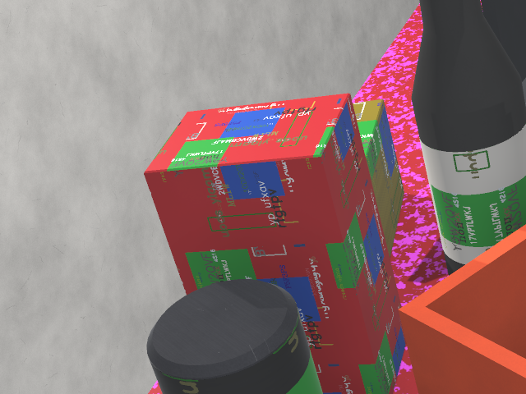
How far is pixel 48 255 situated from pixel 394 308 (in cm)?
40.5

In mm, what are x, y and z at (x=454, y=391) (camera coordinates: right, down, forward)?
(94, 96, 538)

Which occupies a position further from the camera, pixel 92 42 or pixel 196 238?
pixel 92 42

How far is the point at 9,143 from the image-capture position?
0.892 meters

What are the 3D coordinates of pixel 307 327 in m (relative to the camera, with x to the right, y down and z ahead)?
(0.024, 0.069, 0.578)

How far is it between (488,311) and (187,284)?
159mm

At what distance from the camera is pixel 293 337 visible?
1.645 ft

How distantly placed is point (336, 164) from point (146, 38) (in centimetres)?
57.1

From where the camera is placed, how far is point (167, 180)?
0.552 m

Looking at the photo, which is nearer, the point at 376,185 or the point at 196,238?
the point at 196,238

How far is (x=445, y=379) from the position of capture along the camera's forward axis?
53.9cm

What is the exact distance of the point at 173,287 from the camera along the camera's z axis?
3.649 feet

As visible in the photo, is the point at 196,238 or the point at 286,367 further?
the point at 196,238

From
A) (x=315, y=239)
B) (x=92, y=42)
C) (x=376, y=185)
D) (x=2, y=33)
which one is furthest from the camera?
(x=92, y=42)

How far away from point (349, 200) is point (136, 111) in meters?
0.532

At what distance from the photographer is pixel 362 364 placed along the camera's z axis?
0.581 metres

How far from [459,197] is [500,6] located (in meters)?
0.118

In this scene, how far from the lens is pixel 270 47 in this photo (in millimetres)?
1315

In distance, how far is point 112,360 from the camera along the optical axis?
1016 mm

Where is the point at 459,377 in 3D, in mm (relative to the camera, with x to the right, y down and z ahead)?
(95, 87, 527)

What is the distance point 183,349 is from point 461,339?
0.130 m

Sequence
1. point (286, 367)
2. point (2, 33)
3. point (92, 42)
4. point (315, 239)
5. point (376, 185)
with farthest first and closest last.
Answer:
point (92, 42)
point (2, 33)
point (376, 185)
point (315, 239)
point (286, 367)

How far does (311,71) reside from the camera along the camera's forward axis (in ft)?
4.650
